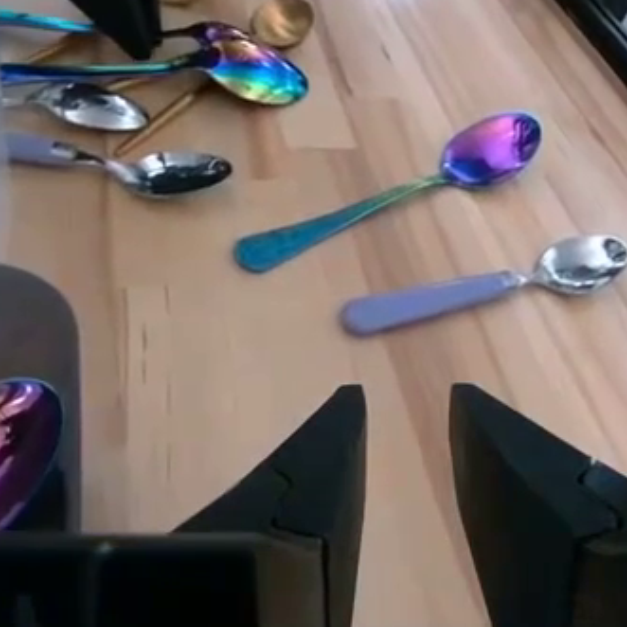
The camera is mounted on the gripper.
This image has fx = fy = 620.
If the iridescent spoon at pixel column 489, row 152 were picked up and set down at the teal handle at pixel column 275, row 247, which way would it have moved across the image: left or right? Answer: left
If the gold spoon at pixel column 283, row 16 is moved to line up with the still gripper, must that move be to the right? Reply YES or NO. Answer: YES.
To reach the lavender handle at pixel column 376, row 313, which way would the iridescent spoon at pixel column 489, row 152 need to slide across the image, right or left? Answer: left
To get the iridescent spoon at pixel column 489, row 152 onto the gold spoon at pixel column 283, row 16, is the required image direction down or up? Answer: up
